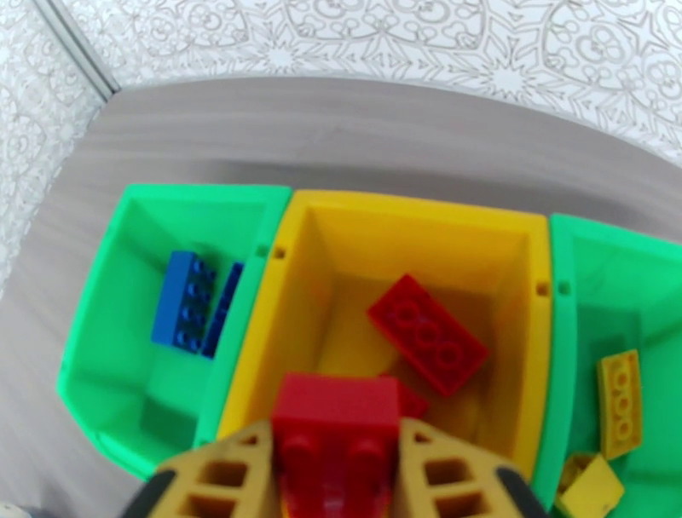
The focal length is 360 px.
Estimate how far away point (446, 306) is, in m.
0.204
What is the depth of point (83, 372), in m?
0.162
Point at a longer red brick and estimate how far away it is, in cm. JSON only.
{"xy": [426, 334], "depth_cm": 18.0}
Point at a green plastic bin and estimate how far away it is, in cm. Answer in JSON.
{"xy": [94, 341], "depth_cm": 17.2}
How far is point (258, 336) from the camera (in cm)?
13.9
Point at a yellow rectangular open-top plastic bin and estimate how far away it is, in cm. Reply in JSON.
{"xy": [409, 209], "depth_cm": 15.3}
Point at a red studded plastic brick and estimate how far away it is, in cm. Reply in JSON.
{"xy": [337, 417], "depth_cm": 7.5}
